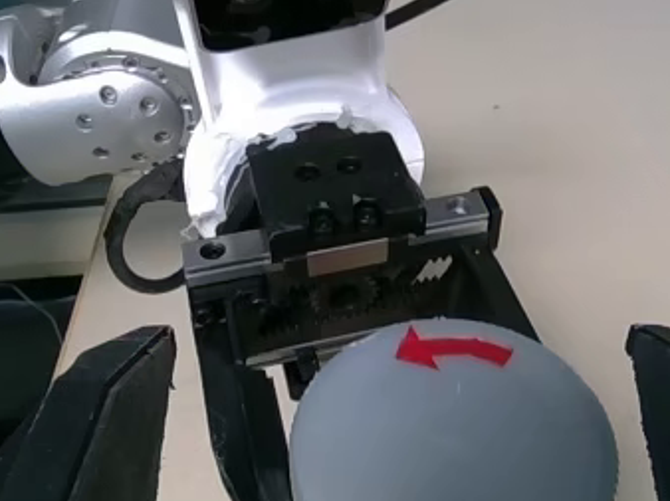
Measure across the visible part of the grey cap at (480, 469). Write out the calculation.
Real span: about 4.6 cm
Edge pixels: (292, 469), (615, 469)
Span in pixels = 615 - 292 = 323 px
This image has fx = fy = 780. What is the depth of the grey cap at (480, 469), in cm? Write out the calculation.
Depth = focal length * real span / span in pixels = 780 * 4.6 / 323 = 11.1 cm
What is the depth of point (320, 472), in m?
0.114
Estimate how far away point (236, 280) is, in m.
0.184
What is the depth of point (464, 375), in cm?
12.0
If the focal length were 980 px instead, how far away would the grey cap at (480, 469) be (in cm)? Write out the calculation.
Depth = focal length * real span / span in pixels = 980 * 4.6 / 323 = 14.0 cm
